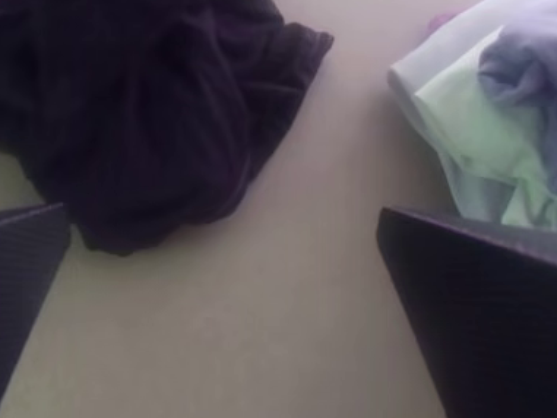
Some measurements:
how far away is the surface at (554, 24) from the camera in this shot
about 22.0 cm

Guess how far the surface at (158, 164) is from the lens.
about 26.1 cm

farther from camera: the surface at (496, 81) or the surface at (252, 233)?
the surface at (252, 233)

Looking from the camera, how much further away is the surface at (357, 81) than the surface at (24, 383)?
about 7.3 cm

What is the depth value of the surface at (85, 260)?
about 28.9 cm

